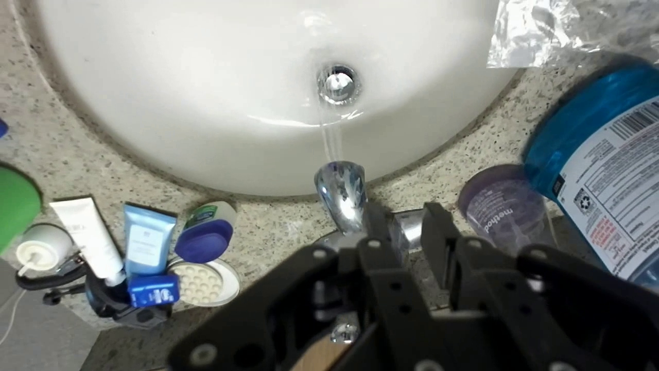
Width-wise, the drain comes in at 0.05 m.
The z-distance from the camera to the small jar is 0.35 m.
The drain at x=340, y=86 and the small jar at x=202, y=243 are 0.23 m apart.
